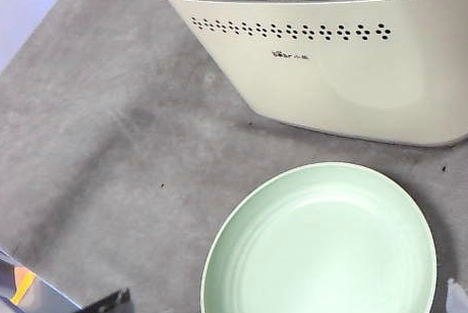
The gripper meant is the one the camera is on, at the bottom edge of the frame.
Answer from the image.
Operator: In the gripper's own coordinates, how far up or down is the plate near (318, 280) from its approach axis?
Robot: down 121 mm
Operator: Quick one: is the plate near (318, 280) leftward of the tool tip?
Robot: no
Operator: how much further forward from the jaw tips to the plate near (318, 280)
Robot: approx. 224 mm
